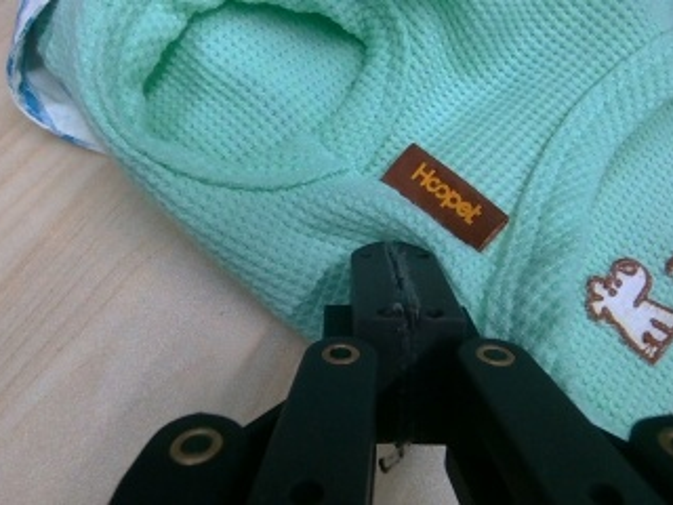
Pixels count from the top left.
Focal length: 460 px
Q: I want to know how far the spot at pixel (59, 240) is from the camera. Measure in millimeters. Answer in JSON.
A: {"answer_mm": 117}
Q: Seen from the camera, which is farther off, the spot at pixel (518, 276) or the spot at pixel (465, 394)? Answer in JSON.
A: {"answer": "spot at pixel (518, 276)"}
Q: Does the spot at pixel (369, 78) or the spot at pixel (644, 348) sit farther from the camera? Answer in JSON.
A: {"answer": "spot at pixel (369, 78)"}
Q: the spot at pixel (70, 381) further than 190 mm from cam
Answer in JSON.
A: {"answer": false}
Q: From where this photo was taken, how far away is the spot at pixel (1, 377)? Measure in millimeters. Answer in JSON.
A: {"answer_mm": 107}
Q: Estimate the distance that separates the spot at pixel (59, 240) and the spot at pixel (369, 78). Measure in millimeters. Answer in JSON.
A: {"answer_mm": 91}
Q: Kindly provide the distance between the spot at pixel (644, 348) and the spot at pixel (465, 394). Measure in millimeters. Answer in JSON.
A: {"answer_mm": 54}
